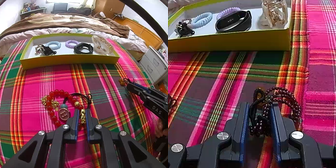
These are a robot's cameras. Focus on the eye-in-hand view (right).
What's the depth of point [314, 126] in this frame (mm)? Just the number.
123
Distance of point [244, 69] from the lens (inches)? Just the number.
7.3
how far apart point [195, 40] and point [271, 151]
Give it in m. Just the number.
0.182
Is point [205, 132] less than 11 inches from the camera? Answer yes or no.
yes
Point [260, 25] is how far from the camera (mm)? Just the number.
233
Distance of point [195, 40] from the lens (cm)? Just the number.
20.7
